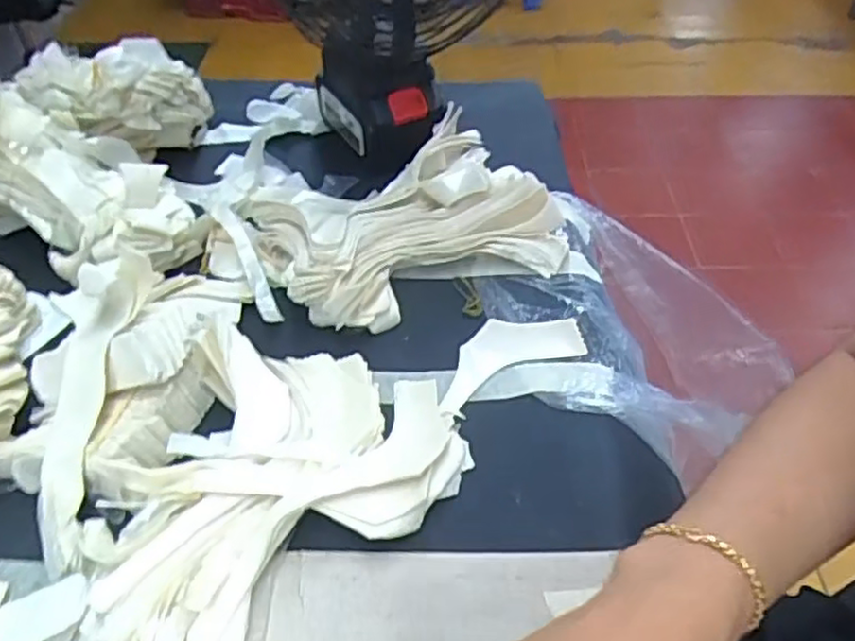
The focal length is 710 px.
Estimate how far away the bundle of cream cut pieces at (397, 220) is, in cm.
49.8
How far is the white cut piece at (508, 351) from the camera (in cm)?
43.9
